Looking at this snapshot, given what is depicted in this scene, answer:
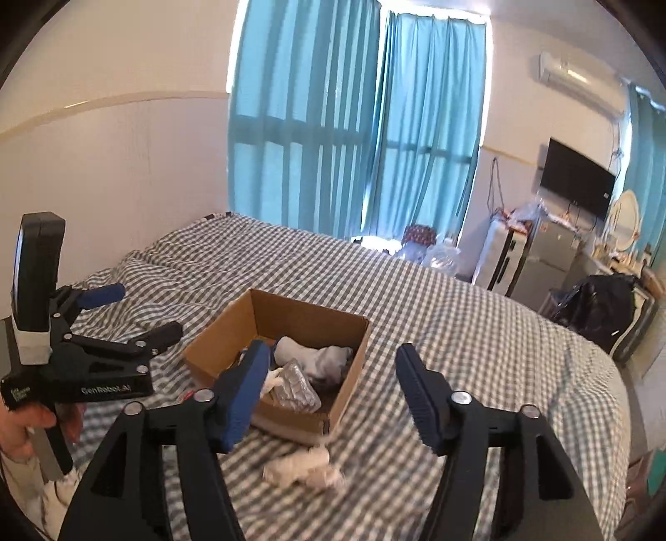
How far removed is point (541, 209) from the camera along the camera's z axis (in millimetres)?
1348

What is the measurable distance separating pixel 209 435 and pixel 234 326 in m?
0.36

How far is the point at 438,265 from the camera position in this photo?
1556 mm

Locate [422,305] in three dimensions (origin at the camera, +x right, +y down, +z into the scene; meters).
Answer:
(0.200, 0.056, 0.544)

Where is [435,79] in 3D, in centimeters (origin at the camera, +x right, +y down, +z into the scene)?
(87.3, -170.4, 155.1)

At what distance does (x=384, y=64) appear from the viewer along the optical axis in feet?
5.23

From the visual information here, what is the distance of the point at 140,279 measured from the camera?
1.603 feet

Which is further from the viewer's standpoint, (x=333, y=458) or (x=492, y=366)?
(x=492, y=366)

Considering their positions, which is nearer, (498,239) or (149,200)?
(149,200)

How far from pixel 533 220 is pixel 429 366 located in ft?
5.56

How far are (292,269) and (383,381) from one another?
0.36 m

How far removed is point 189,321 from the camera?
45.1cm

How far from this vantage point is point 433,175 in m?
1.99

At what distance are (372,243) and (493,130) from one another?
1529 mm

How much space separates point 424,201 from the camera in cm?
213.6

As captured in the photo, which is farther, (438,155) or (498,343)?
(438,155)

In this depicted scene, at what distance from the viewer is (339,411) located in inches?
10.95

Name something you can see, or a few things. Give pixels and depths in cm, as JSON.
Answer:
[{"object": "silver packet", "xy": [298, 387], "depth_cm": 33.6}, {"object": "crumpled white cloth", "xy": [306, 468], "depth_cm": 23.6}]
